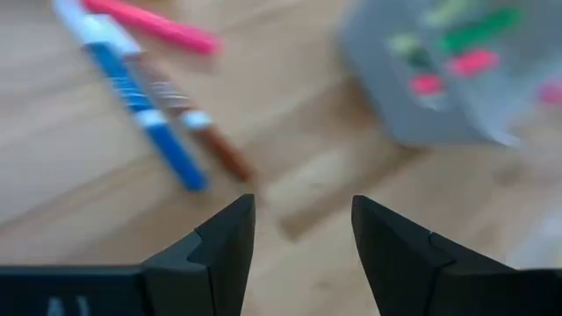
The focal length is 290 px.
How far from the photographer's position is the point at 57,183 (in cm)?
16.0

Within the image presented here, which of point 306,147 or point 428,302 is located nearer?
point 428,302

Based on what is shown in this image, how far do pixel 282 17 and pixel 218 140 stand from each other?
0.352 ft

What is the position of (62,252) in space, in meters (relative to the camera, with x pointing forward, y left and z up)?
(0.158, 0.124, -0.051)

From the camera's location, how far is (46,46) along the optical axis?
0.535 feet

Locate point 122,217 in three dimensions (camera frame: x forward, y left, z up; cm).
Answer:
(16.9, 9.6, -3.4)

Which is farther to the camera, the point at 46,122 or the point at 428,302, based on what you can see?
the point at 46,122

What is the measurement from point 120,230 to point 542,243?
0.374m

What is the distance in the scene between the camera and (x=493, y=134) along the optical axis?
6.25 inches

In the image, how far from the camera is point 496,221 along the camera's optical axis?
0.869 ft

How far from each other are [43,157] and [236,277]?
0.495 feet

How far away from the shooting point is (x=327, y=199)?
0.695 ft

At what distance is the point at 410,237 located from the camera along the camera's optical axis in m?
0.072

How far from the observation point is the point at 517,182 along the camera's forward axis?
27.8cm

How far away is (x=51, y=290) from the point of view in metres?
0.034

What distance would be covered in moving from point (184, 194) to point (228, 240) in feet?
0.405

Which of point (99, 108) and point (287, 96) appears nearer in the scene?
point (99, 108)

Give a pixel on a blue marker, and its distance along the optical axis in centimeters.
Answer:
(144, 104), 16.8 centimeters
